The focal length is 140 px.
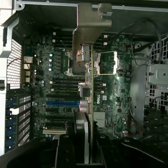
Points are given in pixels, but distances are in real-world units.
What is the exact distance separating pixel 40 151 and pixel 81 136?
0.128 ft

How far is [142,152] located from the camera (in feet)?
0.292

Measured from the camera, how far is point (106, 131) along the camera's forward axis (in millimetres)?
407

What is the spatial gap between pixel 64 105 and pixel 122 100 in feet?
0.566

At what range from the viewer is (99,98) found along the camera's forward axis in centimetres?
40.6

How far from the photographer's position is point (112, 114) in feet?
1.343

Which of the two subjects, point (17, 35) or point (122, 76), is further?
point (122, 76)

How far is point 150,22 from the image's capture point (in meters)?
0.320

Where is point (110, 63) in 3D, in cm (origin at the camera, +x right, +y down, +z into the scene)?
(7.6, -6.0, 40.8)

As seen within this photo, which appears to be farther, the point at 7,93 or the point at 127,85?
the point at 127,85

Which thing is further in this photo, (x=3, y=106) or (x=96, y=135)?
(x=3, y=106)

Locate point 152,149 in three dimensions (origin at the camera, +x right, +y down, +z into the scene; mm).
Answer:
(44, 42, 90)

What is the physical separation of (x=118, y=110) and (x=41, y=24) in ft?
1.050

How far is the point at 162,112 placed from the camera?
1.174ft

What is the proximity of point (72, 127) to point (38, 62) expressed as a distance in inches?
11.88

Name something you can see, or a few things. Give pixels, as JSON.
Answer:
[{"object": "gpu", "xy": [90, 87]}]

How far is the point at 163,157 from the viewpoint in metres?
0.082

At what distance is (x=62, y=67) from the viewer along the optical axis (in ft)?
1.297
